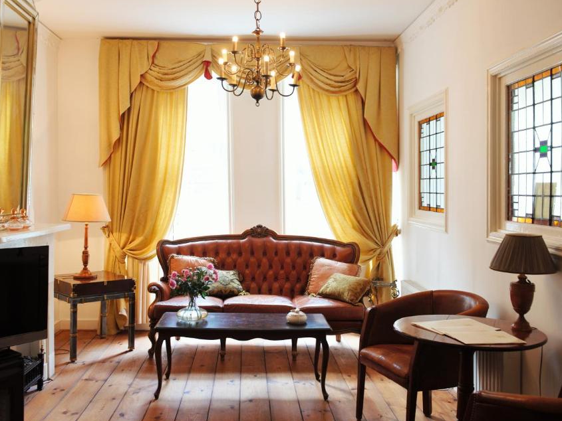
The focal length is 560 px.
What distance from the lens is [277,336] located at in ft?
13.1

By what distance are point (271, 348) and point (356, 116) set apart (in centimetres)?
259

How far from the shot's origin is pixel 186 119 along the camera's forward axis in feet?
19.4

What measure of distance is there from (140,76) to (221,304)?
100 inches

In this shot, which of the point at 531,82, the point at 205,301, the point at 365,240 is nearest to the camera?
the point at 531,82

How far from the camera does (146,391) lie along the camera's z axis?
412 cm

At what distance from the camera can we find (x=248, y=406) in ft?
12.6

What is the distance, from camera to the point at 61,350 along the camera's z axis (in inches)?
203

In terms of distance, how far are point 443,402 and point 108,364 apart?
9.04ft

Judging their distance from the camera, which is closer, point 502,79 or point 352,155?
point 502,79

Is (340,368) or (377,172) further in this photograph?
(377,172)

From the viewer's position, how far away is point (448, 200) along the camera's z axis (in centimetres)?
453

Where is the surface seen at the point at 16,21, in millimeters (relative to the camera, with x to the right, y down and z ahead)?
(-1862, -1330, 3895)

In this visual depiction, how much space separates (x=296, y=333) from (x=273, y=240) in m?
1.97

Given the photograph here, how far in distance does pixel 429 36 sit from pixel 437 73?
16.3 inches

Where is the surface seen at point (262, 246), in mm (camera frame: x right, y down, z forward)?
(-194, 369, 5769)

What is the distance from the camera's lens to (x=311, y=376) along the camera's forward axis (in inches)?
176

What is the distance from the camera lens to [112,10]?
499 centimetres

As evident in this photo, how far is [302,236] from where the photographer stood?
5897 mm

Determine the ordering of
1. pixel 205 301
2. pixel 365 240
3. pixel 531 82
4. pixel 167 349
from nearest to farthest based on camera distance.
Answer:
pixel 531 82 < pixel 167 349 < pixel 205 301 < pixel 365 240

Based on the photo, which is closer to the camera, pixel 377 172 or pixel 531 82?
pixel 531 82

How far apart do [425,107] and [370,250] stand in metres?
1.64

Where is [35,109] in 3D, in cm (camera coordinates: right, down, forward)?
(-236, -98, 534)
